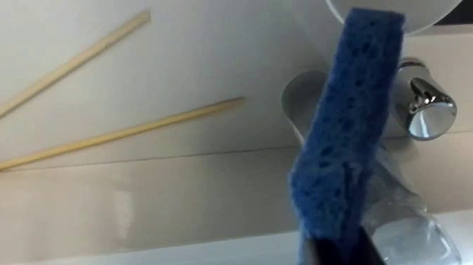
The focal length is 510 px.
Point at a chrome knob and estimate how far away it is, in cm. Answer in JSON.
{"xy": [424, 108], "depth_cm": 38.3}
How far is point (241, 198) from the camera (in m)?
0.407
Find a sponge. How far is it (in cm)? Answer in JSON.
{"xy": [334, 163], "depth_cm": 15.6}
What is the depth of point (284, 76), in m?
0.403
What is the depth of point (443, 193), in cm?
42.5
